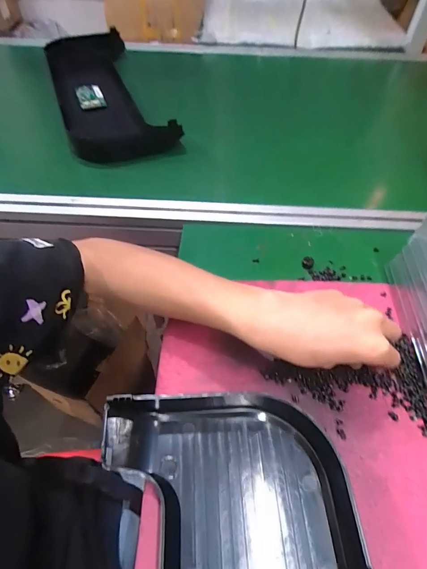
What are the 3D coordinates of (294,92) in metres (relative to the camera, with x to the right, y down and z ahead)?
(0.236, -0.556, 0.992)

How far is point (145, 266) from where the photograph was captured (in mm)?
337

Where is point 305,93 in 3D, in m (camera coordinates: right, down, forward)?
(0.270, -0.562, 1.004)

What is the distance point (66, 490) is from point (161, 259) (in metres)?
0.295

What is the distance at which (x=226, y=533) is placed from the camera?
264 mm

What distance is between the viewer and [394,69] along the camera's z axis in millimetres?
878

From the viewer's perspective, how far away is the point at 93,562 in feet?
1.211

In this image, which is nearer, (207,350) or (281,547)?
(281,547)

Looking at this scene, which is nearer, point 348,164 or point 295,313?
point 295,313

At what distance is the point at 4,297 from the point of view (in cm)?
28.6

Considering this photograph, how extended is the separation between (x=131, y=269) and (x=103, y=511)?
295 mm

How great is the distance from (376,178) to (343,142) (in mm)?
185

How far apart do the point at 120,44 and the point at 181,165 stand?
1.621ft

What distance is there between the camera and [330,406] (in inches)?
12.83

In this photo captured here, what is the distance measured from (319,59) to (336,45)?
0.062 meters

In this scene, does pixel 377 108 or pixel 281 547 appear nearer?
pixel 281 547

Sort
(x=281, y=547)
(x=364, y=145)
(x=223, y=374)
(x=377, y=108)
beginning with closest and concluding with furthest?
(x=281, y=547) → (x=223, y=374) → (x=377, y=108) → (x=364, y=145)

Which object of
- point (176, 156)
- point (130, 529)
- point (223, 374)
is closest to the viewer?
point (223, 374)

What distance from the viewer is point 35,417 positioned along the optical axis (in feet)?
3.302

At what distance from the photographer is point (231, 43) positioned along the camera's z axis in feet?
2.995

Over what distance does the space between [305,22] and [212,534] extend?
956 mm

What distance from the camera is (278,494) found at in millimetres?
281

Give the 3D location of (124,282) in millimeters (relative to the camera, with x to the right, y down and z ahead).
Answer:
(-87, -2, 336)
